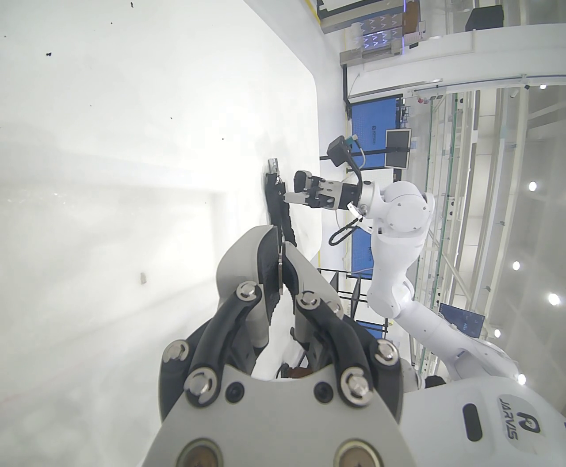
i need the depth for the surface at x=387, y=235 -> Somewhere near 439 millimetres.
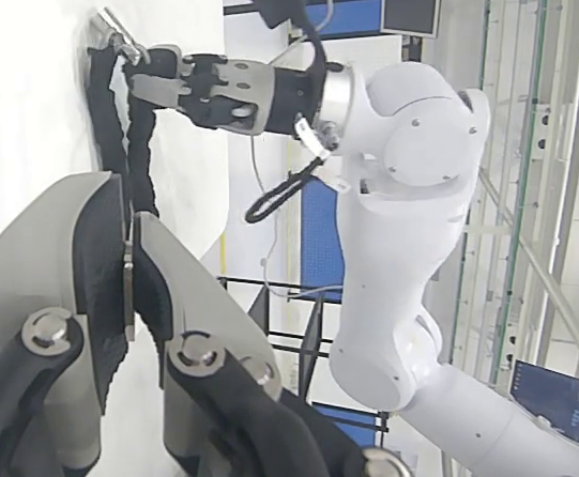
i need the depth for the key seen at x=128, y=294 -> Somewhere near 123 millimetres.
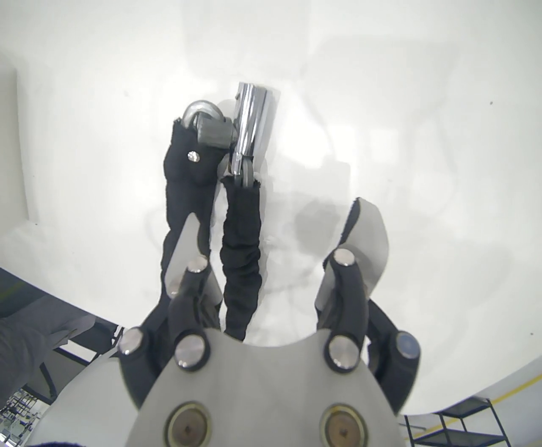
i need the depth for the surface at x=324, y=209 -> Somewhere near 138 millimetres.
